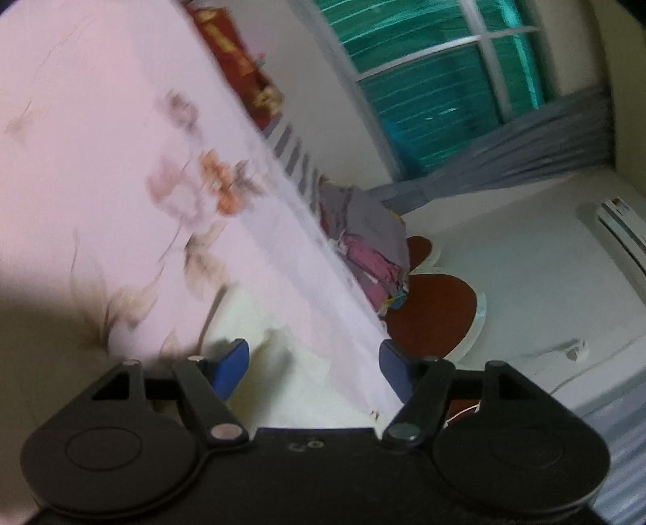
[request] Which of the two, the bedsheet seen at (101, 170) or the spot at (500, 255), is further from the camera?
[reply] the spot at (500, 255)
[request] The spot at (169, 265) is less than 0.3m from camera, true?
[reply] yes
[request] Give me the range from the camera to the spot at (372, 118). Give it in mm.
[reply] 1501mm
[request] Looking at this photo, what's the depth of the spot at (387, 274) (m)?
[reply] 1.391m
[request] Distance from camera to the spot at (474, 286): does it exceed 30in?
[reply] yes
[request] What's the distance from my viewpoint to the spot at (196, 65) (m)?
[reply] 0.193m
